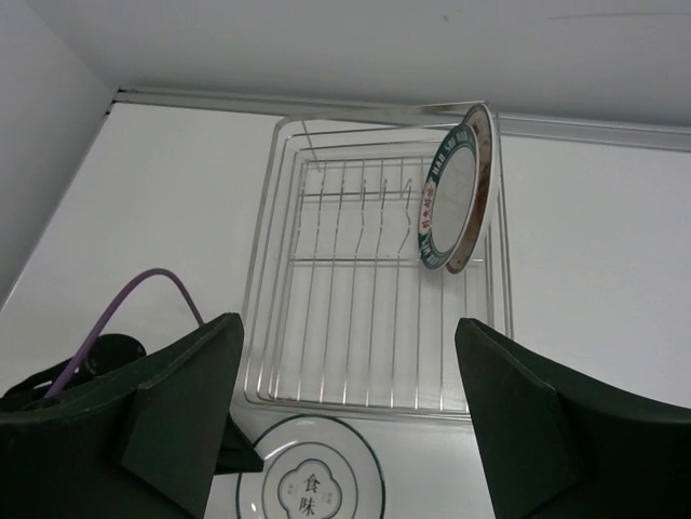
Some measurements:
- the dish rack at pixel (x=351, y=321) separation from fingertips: 445 millimetres
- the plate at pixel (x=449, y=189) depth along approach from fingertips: 349 millimetres
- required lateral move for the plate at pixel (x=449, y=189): right
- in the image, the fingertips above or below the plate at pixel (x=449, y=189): below
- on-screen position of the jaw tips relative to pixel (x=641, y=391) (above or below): above
